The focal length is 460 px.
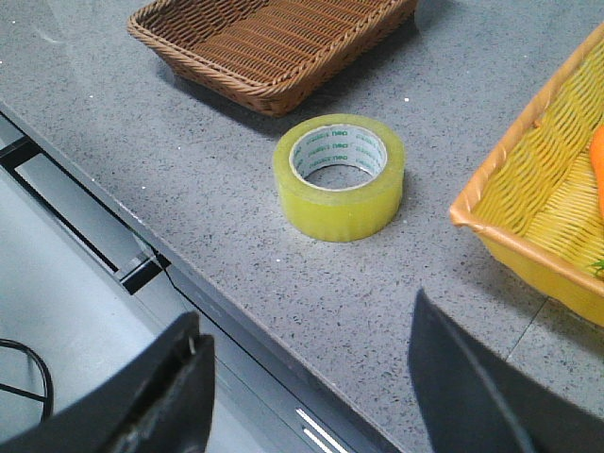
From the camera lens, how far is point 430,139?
46.2 cm

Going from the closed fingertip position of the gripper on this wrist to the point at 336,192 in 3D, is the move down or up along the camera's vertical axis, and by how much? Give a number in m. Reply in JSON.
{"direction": "up", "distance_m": 0.050}

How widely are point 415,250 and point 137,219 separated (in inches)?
9.81

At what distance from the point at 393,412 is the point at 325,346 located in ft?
0.204

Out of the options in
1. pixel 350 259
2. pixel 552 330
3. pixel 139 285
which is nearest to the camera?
pixel 552 330

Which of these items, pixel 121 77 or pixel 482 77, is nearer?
pixel 482 77

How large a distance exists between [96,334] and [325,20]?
3.772 ft

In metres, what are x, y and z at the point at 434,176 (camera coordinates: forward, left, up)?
(0.431, -0.125, 0.037)

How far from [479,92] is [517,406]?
48.8 centimetres

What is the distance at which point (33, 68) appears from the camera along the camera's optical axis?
24.05 inches

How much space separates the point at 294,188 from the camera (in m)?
0.370

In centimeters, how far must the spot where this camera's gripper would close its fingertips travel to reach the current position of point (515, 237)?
20.4

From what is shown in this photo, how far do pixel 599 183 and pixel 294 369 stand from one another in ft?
0.919

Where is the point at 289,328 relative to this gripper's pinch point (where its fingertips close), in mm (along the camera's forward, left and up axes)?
(227, 10, -52)

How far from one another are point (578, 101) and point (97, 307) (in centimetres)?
137.5

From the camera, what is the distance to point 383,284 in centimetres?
36.2

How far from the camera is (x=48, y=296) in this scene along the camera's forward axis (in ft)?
4.794

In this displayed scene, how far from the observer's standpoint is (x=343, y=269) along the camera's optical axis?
0.373 metres

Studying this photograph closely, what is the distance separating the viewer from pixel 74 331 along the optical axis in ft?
4.512

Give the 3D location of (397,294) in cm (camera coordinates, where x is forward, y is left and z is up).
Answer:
(35.4, -7.5, -6.0)

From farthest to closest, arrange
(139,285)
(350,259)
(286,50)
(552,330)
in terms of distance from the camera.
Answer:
(139,285) → (286,50) → (350,259) → (552,330)

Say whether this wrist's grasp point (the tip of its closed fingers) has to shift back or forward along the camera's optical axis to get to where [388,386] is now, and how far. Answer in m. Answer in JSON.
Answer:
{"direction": "forward", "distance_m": 0.194}

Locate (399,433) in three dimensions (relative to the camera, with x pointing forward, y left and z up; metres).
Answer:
(0.291, -0.063, -0.136)

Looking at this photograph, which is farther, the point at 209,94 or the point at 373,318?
the point at 209,94

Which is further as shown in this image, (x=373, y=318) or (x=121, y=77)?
(x=121, y=77)

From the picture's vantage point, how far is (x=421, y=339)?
4.11 inches

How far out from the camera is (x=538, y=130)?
37.7 cm
